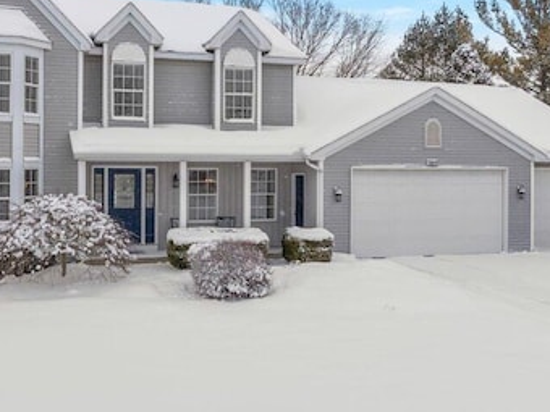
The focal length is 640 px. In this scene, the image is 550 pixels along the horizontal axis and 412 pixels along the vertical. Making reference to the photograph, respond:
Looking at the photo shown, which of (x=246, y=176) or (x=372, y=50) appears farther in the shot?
(x=372, y=50)

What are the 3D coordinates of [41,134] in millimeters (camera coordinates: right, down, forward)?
(-6250, -1890, 16581)

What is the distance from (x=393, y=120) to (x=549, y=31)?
15.9 meters

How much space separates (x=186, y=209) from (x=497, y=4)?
20696mm

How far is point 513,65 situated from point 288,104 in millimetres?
15361

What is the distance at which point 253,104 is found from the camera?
19760 millimetres

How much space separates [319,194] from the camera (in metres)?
17.8

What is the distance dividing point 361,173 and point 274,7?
23430 millimetres

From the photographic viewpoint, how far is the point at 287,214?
19824 mm

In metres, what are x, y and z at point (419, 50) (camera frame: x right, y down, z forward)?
(7.99, -8.65, 36.32)

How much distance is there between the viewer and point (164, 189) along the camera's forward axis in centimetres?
1835

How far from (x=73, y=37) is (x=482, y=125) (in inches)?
476

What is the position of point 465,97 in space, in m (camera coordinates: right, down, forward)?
(7.09, -4.09, 24.83)

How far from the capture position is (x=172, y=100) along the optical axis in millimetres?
19044

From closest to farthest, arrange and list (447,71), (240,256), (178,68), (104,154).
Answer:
1. (240,256)
2. (104,154)
3. (178,68)
4. (447,71)

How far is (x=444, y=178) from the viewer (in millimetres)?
19428

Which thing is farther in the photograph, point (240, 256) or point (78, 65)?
point (78, 65)

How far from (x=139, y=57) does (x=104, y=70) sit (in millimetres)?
1113

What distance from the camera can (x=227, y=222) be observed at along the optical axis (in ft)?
61.3

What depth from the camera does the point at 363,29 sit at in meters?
39.5

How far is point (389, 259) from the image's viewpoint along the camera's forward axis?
18.2 meters

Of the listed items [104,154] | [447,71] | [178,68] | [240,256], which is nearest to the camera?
[240,256]

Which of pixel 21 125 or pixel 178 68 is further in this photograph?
pixel 178 68
